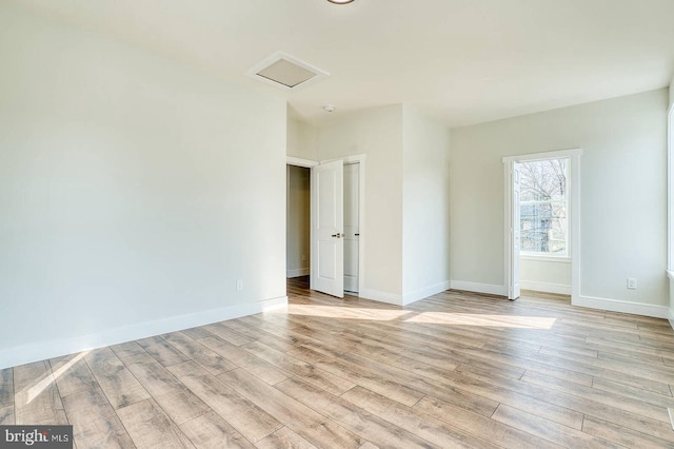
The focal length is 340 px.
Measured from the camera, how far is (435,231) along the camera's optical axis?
5254 millimetres

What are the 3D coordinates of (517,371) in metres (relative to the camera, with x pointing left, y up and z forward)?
(-1.33, -1.08, 2.51)

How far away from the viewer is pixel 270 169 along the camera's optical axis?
13.7ft

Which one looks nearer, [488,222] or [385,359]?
[385,359]

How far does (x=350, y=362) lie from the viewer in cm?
267

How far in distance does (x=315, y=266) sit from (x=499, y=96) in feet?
11.4

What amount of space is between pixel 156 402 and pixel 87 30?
2943 mm

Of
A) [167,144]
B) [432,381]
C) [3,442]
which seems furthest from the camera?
[167,144]

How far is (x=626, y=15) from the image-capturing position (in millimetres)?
2527

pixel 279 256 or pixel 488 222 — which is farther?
pixel 488 222

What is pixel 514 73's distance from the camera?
3.53 meters

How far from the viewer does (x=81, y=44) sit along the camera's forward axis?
9.22 feet

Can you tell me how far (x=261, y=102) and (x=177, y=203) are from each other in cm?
158

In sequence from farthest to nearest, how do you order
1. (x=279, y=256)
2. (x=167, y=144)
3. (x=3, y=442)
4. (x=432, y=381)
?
(x=279, y=256) > (x=167, y=144) > (x=432, y=381) > (x=3, y=442)

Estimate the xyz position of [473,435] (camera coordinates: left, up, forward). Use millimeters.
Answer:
(-697, -1079, 1743)

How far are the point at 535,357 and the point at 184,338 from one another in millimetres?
3041

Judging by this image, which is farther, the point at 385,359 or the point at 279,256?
the point at 279,256

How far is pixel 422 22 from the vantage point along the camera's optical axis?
2.64 metres

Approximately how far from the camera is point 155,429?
1.79 m

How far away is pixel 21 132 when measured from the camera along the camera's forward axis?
2.55 meters

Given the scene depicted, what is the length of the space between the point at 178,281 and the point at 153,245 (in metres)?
0.45

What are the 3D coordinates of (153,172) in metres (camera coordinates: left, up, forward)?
(1.73, 0.49, 3.20)

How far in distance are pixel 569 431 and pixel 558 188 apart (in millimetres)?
4767
